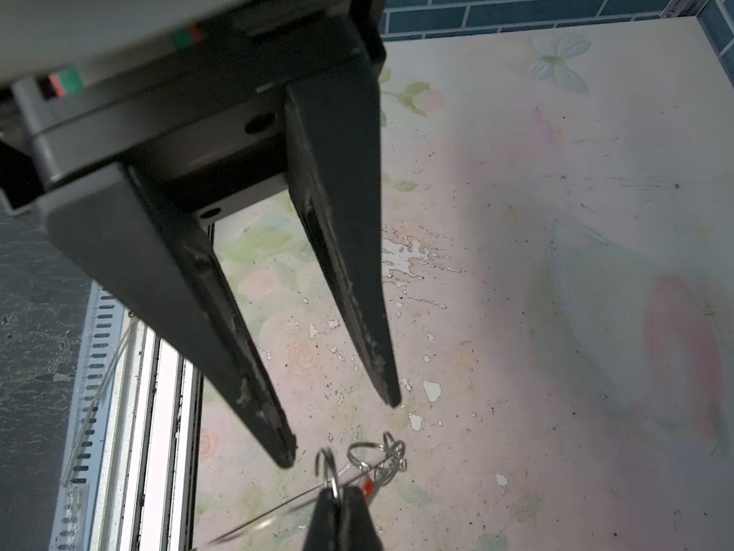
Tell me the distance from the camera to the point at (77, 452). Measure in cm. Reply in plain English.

Looks like 37.5 cm.

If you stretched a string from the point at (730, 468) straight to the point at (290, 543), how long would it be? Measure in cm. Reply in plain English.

Around 43.0 cm, point to point.

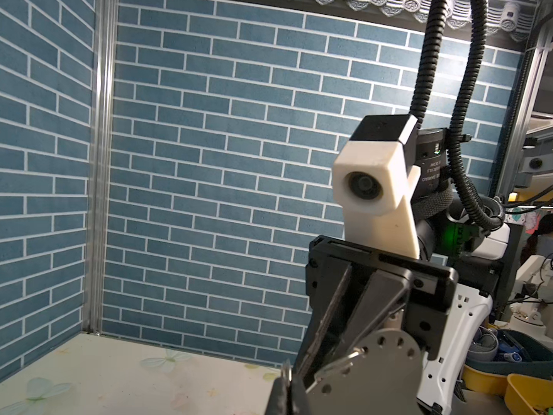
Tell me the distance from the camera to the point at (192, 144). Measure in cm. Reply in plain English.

Looks like 71.1 cm.

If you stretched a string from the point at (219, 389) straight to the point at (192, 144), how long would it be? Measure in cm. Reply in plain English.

Around 56.1 cm, point to point.

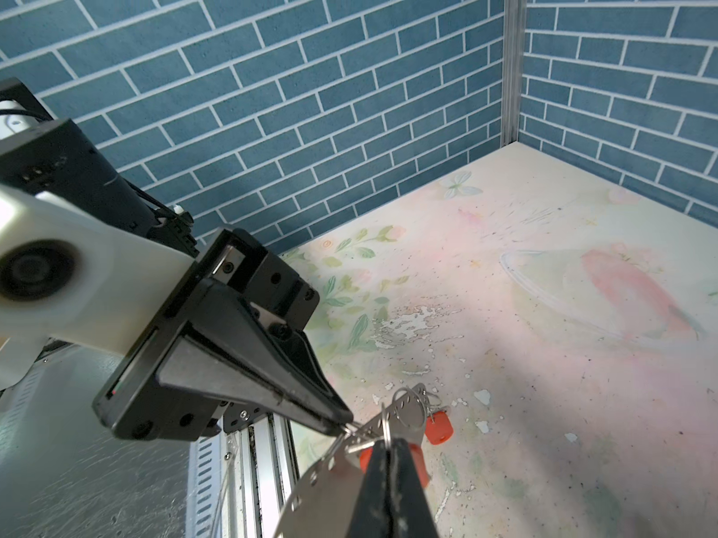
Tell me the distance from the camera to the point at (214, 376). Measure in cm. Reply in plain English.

Looks like 12.4 cm.

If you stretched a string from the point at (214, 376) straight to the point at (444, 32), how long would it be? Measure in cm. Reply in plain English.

Around 75.9 cm, point to point.

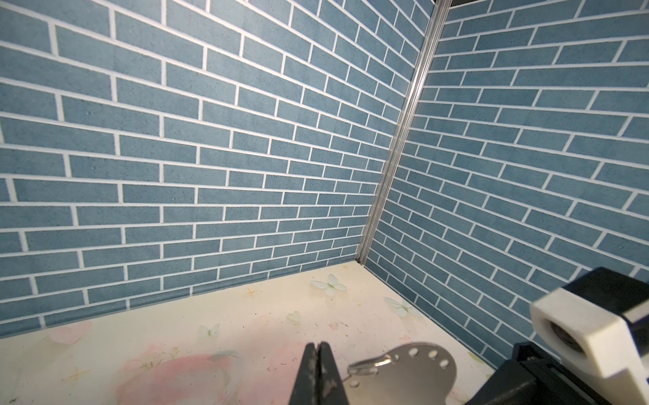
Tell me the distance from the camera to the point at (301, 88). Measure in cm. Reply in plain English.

Looks like 53.9 cm.

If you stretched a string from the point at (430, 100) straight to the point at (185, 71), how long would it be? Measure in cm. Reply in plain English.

Around 69.8 cm, point to point.

